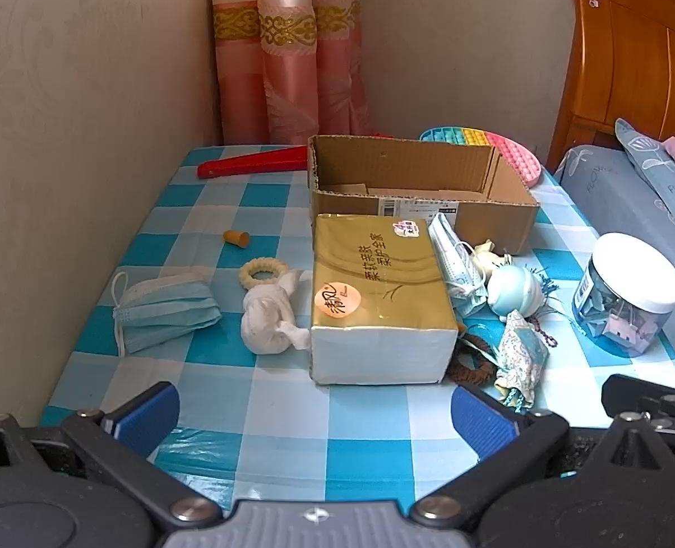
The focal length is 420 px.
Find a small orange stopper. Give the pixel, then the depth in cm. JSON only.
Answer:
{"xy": [235, 237], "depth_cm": 39.7}

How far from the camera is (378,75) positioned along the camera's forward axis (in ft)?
3.689

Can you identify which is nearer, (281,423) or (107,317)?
(281,423)

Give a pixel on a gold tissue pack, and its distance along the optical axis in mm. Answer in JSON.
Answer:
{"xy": [377, 298], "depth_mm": 267}

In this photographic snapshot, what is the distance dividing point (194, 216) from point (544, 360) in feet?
1.241

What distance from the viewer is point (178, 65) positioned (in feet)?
1.624

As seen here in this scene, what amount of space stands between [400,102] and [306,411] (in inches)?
43.91

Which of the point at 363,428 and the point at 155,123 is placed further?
the point at 155,123

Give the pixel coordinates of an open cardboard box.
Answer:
(419,194)

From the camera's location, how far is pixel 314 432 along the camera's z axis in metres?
0.255

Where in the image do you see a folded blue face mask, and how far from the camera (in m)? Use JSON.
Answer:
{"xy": [164, 312], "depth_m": 0.292}

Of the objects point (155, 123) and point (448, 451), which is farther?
point (155, 123)

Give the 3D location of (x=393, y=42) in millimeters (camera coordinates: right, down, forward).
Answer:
(167, -662, 1059)

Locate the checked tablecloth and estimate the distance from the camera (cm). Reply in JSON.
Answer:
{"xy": [287, 432], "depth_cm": 25.4}

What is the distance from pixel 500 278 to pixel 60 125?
374 millimetres

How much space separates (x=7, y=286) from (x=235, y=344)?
0.176m

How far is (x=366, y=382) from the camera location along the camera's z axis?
28.1 cm

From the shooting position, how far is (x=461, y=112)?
3.919 ft

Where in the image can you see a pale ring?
[260,273]

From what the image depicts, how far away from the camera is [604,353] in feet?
1.017

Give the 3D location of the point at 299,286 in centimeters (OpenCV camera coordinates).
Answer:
(-3.3, 1.1, 36.2)

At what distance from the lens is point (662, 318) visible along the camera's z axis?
0.913ft

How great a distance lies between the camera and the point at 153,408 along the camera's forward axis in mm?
109
